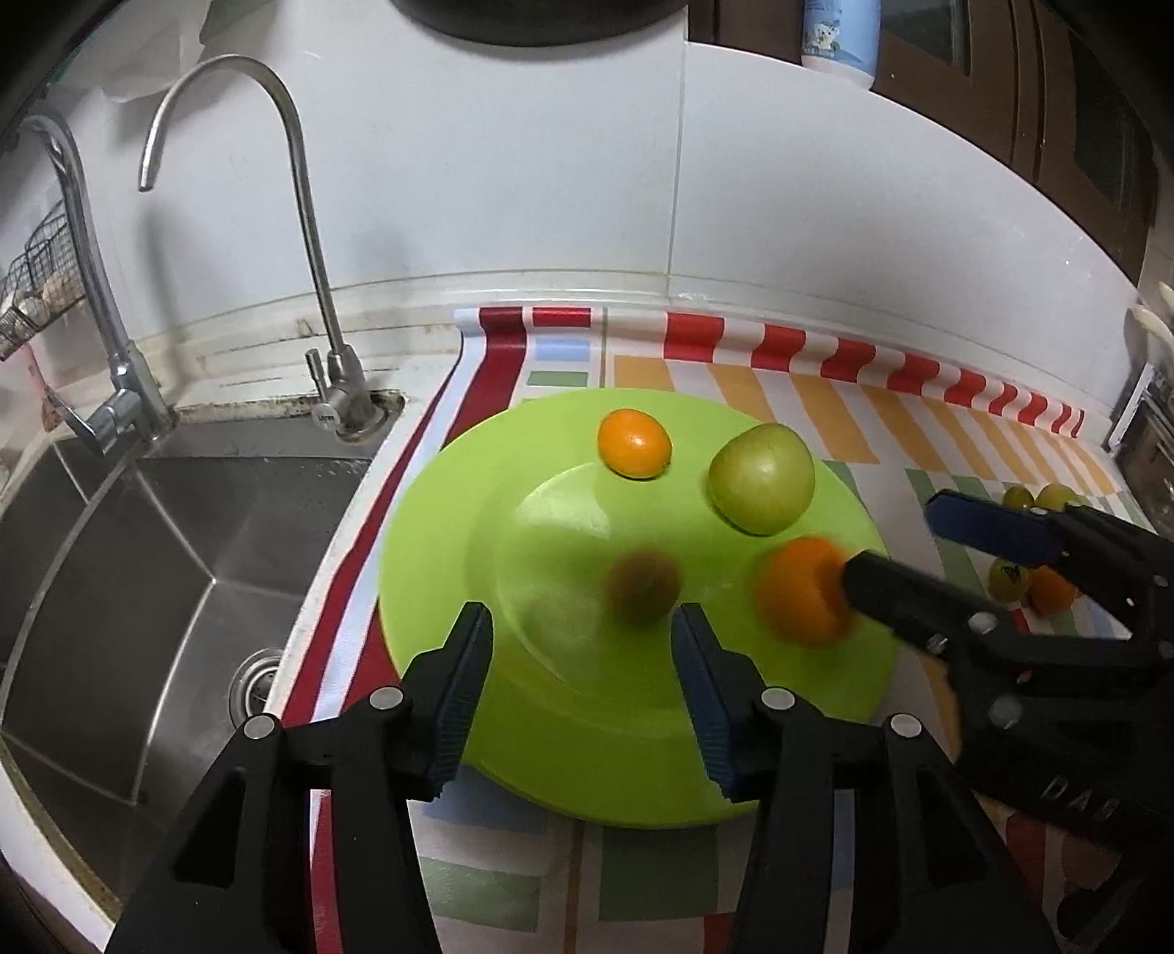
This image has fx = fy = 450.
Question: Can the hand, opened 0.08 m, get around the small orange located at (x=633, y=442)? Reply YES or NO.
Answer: YES

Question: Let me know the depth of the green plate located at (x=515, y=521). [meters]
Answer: 0.201 m, roughly.

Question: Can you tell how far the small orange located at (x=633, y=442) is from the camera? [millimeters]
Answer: About 209 mm.

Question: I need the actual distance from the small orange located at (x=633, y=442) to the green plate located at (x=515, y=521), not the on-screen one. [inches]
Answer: Looks like 2.6 in.

